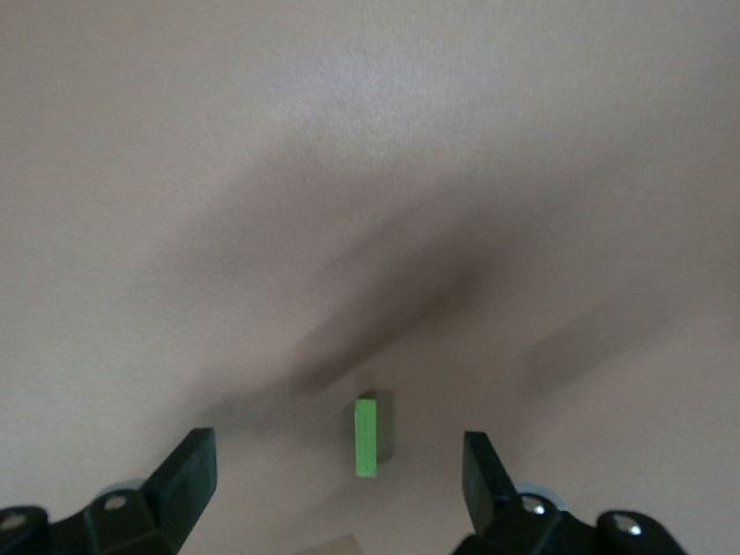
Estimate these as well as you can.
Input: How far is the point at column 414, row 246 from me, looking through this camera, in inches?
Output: 6.4 inches.
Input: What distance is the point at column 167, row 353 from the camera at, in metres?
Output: Approximately 0.175 metres.
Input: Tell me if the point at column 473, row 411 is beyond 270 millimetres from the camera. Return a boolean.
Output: False
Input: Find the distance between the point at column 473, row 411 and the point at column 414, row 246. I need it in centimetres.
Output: It's about 7.0 centimetres.
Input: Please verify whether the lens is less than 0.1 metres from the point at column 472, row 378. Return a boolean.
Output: False
